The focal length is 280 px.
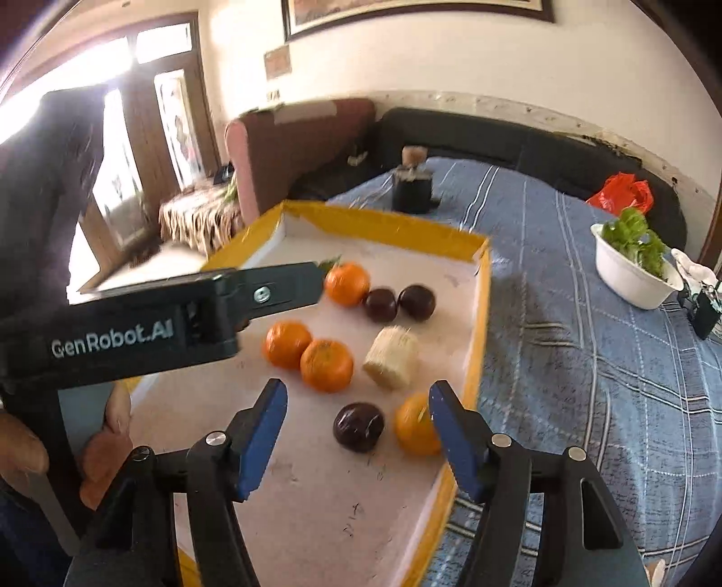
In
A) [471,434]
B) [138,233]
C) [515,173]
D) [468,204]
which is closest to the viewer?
[471,434]

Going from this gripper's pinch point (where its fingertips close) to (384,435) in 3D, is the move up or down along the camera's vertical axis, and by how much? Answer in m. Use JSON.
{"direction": "down", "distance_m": 0.038}

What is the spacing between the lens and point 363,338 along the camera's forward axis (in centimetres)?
20.8

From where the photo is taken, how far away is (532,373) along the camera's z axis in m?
0.176

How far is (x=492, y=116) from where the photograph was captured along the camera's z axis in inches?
44.82

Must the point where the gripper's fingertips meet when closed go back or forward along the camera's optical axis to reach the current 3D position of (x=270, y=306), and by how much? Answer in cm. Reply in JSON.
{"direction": "back", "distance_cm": 3.0}

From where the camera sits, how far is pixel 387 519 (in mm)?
118

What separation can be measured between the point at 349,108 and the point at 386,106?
1.053 ft

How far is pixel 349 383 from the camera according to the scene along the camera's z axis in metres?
0.181

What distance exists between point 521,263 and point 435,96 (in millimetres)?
1598

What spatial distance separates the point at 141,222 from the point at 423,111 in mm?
2758

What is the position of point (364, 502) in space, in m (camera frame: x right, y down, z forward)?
(0.004, 0.104, 0.126)

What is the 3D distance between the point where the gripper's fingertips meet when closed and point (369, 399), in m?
0.047

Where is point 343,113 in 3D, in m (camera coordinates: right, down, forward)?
(-0.074, -1.122, 1.279)

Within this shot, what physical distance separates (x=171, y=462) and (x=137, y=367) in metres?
0.036

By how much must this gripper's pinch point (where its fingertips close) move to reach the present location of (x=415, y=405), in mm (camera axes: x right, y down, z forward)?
(30, 13, 10)

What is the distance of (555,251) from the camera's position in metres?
0.287

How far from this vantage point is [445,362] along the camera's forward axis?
0.189 m

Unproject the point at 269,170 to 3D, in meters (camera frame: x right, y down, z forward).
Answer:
(-0.403, -0.655, 1.127)

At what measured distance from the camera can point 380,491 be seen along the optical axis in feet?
0.426

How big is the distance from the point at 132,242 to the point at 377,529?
3.121 m

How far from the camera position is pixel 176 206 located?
178.1cm

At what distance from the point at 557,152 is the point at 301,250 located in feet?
4.585

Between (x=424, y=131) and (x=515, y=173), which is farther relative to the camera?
(x=424, y=131)

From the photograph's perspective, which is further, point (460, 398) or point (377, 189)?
point (377, 189)

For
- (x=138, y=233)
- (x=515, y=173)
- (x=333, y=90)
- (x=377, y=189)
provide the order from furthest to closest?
(x=138, y=233) → (x=333, y=90) → (x=515, y=173) → (x=377, y=189)
